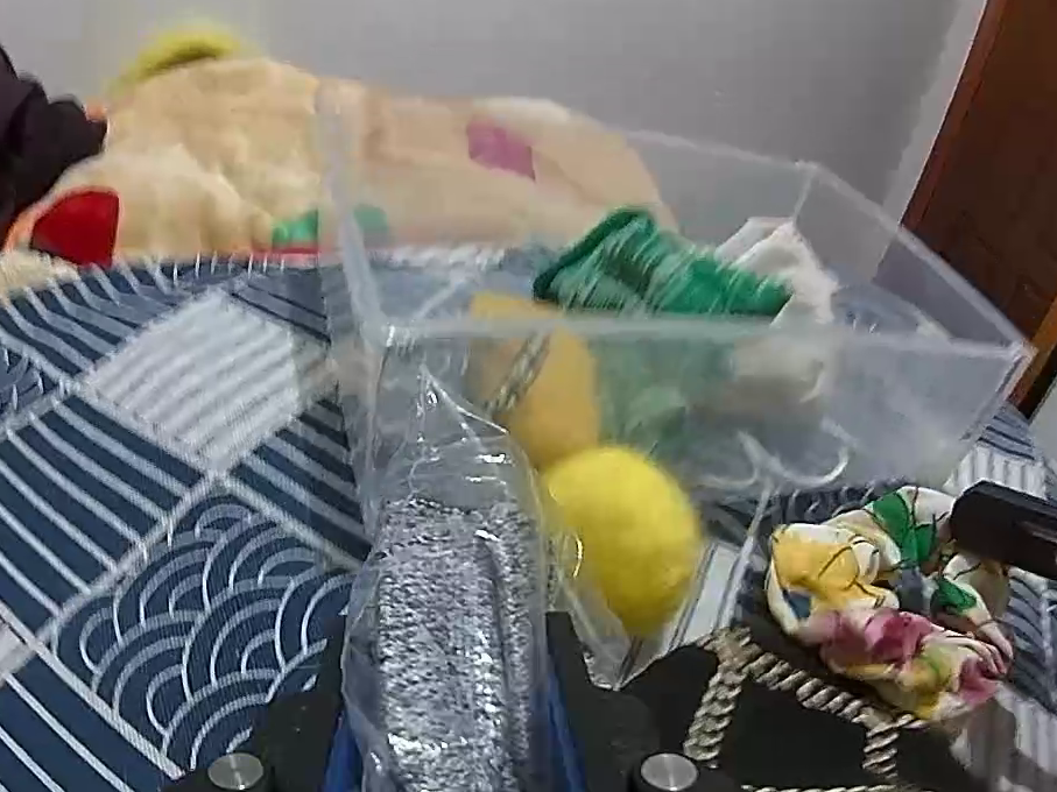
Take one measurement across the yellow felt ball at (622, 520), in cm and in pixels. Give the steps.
Physical span ~ 4.8 cm
Edge pixels: (590, 448), (669, 623)
Span in the image = sqrt((669 - 590)**2 + (623 - 448)**2) = 192 px
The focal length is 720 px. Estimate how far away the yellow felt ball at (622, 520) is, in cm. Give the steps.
Depth = focal length * physical span / span in the image = 720 * 4.8 / 192 = 18.0 cm
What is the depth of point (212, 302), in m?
0.273
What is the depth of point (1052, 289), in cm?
145.6
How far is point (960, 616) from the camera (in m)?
0.146
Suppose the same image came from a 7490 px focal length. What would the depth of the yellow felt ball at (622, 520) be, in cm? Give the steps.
Depth = focal length * physical span / span in the image = 7490 * 4.8 / 192 = 187.2 cm
